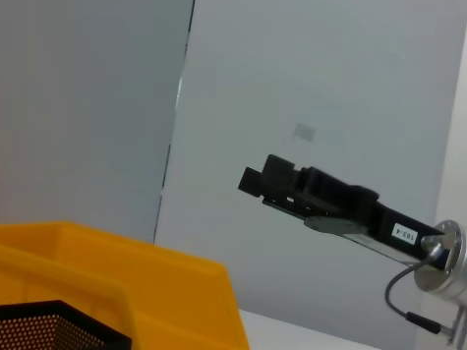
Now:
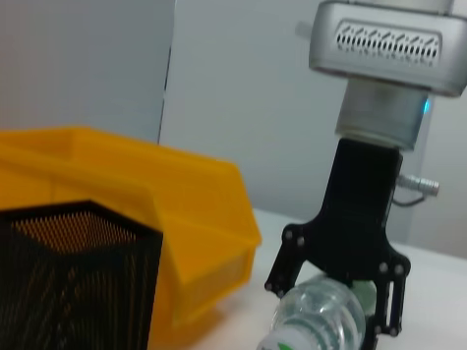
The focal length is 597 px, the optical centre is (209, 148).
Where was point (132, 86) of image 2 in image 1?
[127, 180]
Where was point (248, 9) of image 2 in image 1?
[247, 108]
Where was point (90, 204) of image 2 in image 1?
[60, 306]
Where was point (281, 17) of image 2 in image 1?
[279, 117]
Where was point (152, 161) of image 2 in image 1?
[137, 259]
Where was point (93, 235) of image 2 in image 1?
[60, 339]
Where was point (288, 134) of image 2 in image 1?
[286, 234]
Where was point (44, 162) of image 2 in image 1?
[19, 258]
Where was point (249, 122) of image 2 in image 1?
[246, 220]
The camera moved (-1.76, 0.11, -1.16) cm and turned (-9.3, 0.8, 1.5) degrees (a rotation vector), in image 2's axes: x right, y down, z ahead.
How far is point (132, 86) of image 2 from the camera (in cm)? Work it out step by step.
Match in image 1: (127, 180)
Lens distortion: small
Without the rotation = (127, 180) rotated by (9.3, -0.8, -1.5) degrees = (118, 85)
Disparity in x = 118 − 132 = -14 px
Pixels from centre = 118 − 209 = -91 px
Depth = (focal length × move right − pixels from centre × move ahead) ÷ disparity = (597 × (-1.76) − (-91) × (-1.16)) ÷ (-14) = (-1050.72 − 105.56) ÷ (-14) = -1156.28 ÷ (-14) = 82.6 cm
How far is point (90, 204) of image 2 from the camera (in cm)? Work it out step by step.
Match in image 1: (60, 306)
Lens distortion: small
Without the rotation = (60, 306) rotated by (9.3, -0.8, -1.5) degrees = (58, 210)
Disparity in x = 58 − 90 = -32 px
Pixels from centre = 58 − 209 = -151 px
Depth = (focal length × move right − pixels from centre × move ahead) ÷ disparity = (597 × (-1.76) − (-151) × (-1.16)) ÷ (-32) = (-1050.72 − 175.16) ÷ (-32) = -1225.88 ÷ (-32) = 38.3 cm
